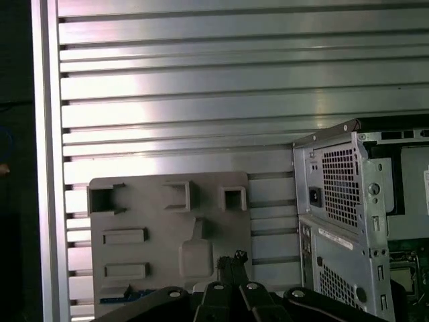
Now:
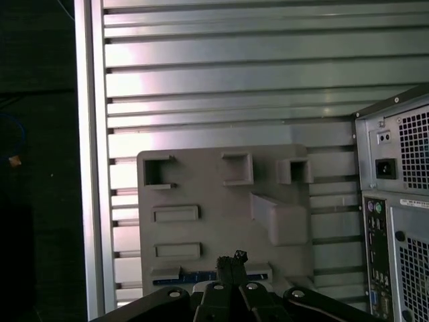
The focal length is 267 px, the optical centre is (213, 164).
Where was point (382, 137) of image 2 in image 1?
[313, 167]
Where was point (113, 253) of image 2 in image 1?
[68, 272]
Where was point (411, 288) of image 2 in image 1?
hidden
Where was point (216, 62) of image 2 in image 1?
[164, 94]
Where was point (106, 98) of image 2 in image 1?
[62, 128]
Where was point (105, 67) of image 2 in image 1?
[61, 99]
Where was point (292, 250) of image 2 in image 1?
hidden
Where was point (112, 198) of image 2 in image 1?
[68, 221]
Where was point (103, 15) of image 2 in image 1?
[59, 51]
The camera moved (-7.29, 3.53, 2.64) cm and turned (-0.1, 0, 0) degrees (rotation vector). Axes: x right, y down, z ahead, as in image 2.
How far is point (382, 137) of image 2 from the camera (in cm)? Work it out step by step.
Same point in image 1: (313, 167)
Lens distortion: small
Without the rotation = (313, 167) rotated by (0.1, 0, 0) degrees = (313, 167)
Disparity in x = 313 - 382 = -69 px
Pixels from centre = 313 - 213 = 100 px
Depth = (focal length · move right - pixels from centre · move ahead) / disparity = (267 · (-7.29) - 100 · 2.64) / (-69) = (-1946.43 - 264) / (-69) = -2210.43 / (-69) = 32.0 cm
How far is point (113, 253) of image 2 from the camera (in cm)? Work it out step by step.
Same point in image 1: (68, 272)
Lens distortion: small
Without the rotation = (68, 272) rotated by (0.1, 0, 0) degrees = (68, 271)
Disparity in x = 68 - 113 = -45 px
Pixels from centre = 68 - 213 = -145 px
Depth = (focal length · move right - pixels from centre · move ahead) / disparity = (267 · (-7.29) - (-145) · 2.64) / (-45) = (-1946.43 - (-382.8)) / (-45) = -1563.63 / (-45) = 34.7 cm
